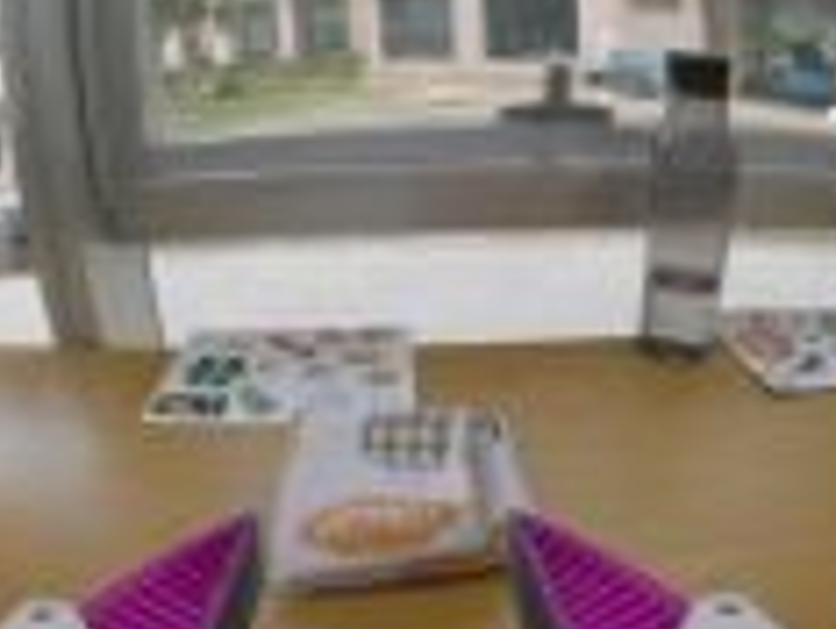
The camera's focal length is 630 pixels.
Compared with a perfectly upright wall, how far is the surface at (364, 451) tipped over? about 87 deg
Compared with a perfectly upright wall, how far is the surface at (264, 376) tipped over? about 88 deg
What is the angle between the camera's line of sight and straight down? about 64 deg
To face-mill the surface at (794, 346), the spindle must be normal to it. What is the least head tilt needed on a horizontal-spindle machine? about 90 deg
